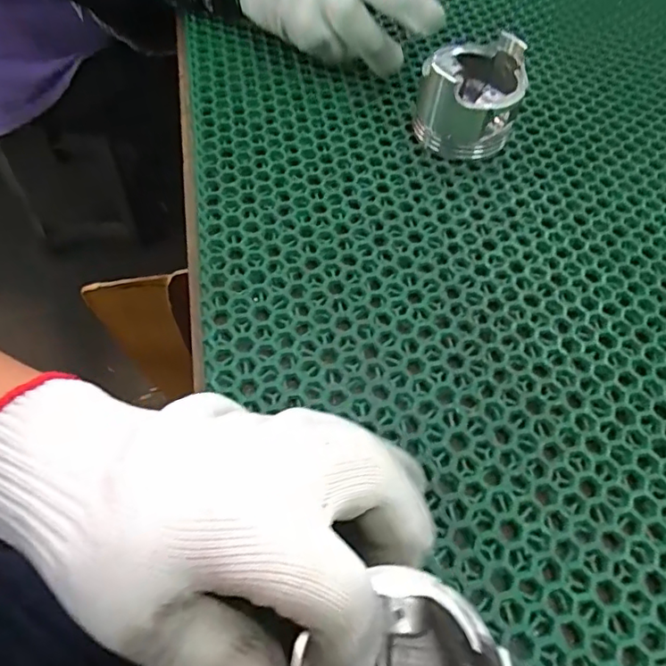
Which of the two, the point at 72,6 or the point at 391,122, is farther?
the point at 72,6

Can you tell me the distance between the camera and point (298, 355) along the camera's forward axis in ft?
0.893

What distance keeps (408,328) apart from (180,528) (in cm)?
16.3

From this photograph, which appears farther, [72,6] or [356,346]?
[72,6]

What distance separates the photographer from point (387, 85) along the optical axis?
1.280 ft

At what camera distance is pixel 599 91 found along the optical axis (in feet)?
1.301

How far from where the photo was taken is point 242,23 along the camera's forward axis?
41.0 centimetres

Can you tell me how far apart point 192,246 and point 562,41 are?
34.1 cm

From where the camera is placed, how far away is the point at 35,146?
112.0 cm

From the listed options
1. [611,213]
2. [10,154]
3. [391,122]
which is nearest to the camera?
[611,213]

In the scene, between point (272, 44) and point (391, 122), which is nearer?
point (391, 122)

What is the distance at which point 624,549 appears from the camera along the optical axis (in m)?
0.228

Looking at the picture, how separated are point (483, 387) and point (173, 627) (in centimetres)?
17.3

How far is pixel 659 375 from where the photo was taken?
27.4 cm

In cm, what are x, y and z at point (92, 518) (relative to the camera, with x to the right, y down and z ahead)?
(-7.1, 5.5, 16.0)

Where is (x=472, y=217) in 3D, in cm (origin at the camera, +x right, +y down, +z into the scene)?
(8.4, -7.0, 32.6)

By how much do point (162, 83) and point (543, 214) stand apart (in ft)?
2.102

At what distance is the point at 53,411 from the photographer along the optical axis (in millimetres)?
188

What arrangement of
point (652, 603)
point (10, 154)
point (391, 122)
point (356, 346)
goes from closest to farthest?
point (652, 603), point (356, 346), point (391, 122), point (10, 154)

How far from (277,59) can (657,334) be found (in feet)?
1.034

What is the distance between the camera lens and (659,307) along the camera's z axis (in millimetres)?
297

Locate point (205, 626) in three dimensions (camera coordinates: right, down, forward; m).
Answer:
(-0.039, 0.089, 0.163)

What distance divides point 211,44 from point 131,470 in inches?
13.73
